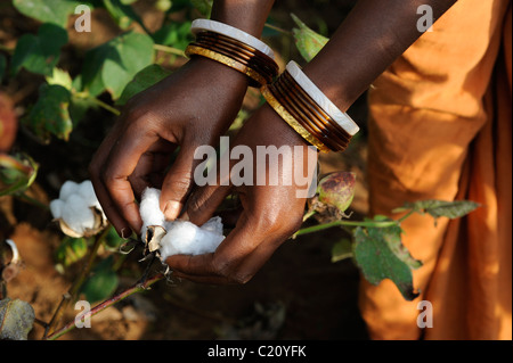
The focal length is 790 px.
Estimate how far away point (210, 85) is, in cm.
59.1
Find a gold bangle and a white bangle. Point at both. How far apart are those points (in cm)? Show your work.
Gold bangle: at (225, 62), depth: about 59.1 cm
White bangle: at (231, 34), depth: about 59.4 cm
Offset in the image plane: about 2.2 cm
Depth offset = 59.4 - 59.1 = 0.3 cm
Straight-line distance = sqrt(offset in the image plane^2 + depth offset^2) = sqrt(2.2^2 + 0.3^2) = 2.2 cm
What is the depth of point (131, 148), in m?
0.59
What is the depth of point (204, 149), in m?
0.59
